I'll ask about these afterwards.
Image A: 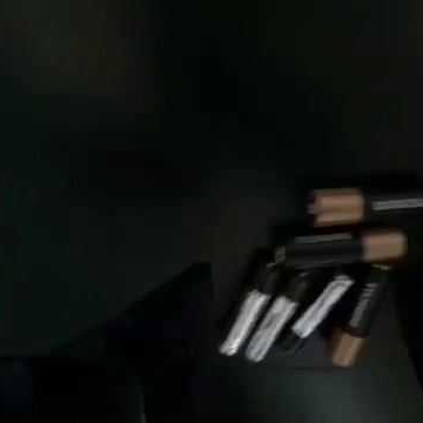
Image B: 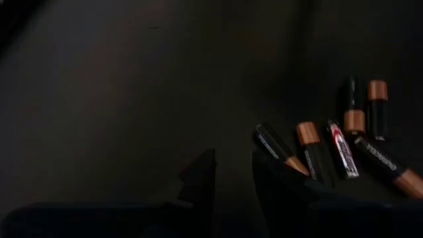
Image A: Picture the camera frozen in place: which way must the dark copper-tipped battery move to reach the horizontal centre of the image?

left

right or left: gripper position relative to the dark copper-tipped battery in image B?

left

